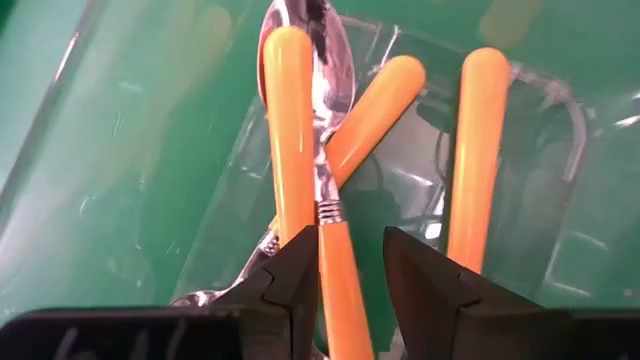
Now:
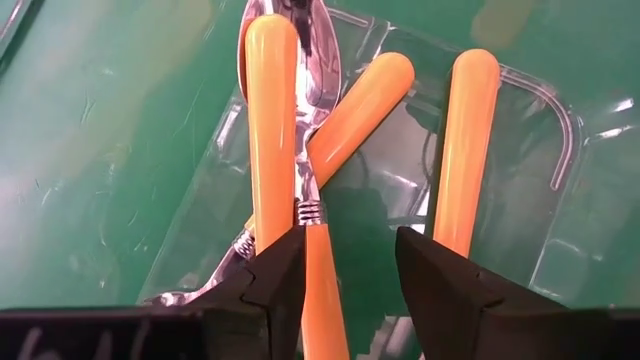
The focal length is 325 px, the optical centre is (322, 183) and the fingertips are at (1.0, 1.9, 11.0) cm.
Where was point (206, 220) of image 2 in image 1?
[230, 225]
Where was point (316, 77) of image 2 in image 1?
[332, 83]
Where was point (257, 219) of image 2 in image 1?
[281, 219]
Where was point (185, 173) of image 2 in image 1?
[210, 179]
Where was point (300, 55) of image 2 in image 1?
[316, 63]
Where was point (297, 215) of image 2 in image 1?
[318, 214]
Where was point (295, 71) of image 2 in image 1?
[311, 78]
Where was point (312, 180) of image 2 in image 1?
[331, 181]
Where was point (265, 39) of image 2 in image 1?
[282, 50]
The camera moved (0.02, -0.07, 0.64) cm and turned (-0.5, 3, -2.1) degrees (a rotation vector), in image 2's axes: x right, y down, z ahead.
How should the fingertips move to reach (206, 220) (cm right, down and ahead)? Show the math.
Match in image 1: (230, 225)
Lens distortion: small
With the camera's turn undone = (230, 225) rotated by (0.5, -3, 2.1) degrees = (210, 219)
Parallax in x = 210 - 206 = 4 px, too small to triangulate
Depth ≈ 13.8 cm
Right of the camera = (x - centre x) · depth / focal length = (206 - 322) · 13.8 / 325 = -4.9 cm
Down from the camera = (y - centre y) · depth / focal length = (220 - 183) · 13.8 / 325 = 1.6 cm
Offset = (right, down, depth) - fingertips = (-4.9, 1.6, 13.8) - (1.0, 1.9, 11.0) = (-5.9, -0.3, 2.8) cm
Between the fingers? no
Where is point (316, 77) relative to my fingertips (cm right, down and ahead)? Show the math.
Match in image 1: (332, 83)
Lens distortion: small
With the camera's turn undone = (332, 83) rotated by (0.5, -3, 2.1) degrees = (319, 80)
Parallax in x = 319 - 316 = 3 px, too small to triangulate
Depth ≈ 11.6 cm
Right of the camera = (x - centre x) · depth / focal length = (316 - 322) · 11.6 / 325 = -0.2 cm
Down from the camera = (y - centre y) · depth / focal length = (77 - 183) · 11.6 / 325 = -3.8 cm
Offset = (right, down, depth) - fingertips = (-0.2, -3.8, 11.6) - (1.0, 1.9, 11.0) = (-1.2, -5.7, 0.6) cm
Between the fingers? no
